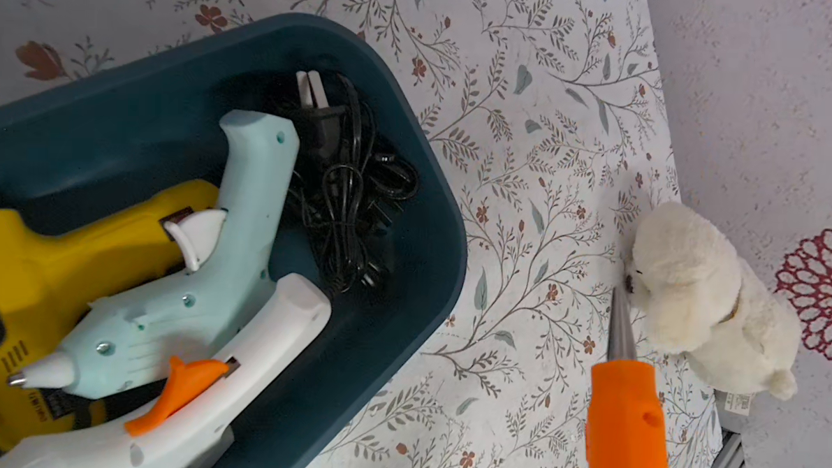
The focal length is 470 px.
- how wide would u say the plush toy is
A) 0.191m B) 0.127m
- B
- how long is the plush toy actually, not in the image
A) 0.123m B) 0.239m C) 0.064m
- B
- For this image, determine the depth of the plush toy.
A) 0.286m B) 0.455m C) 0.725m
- B
